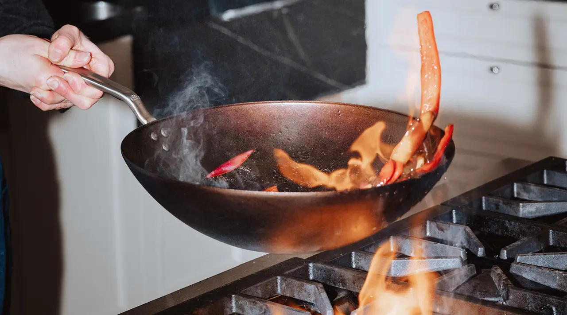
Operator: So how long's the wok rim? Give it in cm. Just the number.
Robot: 28.2
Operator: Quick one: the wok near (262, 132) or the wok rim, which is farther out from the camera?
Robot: wok
